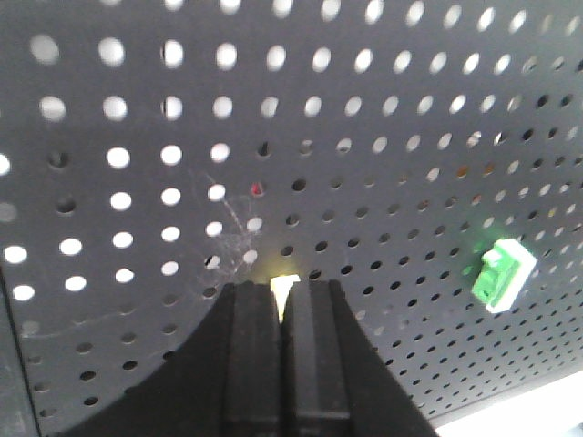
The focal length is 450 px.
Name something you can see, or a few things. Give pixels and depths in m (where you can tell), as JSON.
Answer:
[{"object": "pale yellow switch", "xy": [284, 284]}, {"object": "green switch", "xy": [500, 275], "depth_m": 0.236}]

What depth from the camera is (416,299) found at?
24.4cm

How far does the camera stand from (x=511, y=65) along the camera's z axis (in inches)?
7.08

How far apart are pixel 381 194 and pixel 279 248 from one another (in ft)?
0.162

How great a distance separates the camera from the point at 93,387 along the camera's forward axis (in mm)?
187

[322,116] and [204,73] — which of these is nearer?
[204,73]

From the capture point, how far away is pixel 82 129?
0.437 feet

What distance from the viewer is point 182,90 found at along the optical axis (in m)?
0.139

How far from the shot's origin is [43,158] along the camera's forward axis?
5.23 inches

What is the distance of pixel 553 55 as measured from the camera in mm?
186

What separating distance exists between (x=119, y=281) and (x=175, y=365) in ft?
0.326

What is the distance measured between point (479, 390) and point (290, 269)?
0.241 metres

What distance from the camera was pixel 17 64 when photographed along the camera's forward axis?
11.9cm

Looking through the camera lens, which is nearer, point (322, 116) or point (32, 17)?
point (32, 17)

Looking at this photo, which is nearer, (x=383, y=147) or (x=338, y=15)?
(x=338, y=15)

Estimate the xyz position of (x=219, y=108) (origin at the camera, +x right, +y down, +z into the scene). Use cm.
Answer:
(-2.0, -2.9, 14.6)

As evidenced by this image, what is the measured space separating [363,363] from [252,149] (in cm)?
9.5

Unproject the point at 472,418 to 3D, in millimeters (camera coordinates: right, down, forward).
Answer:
(154, 177, 365)
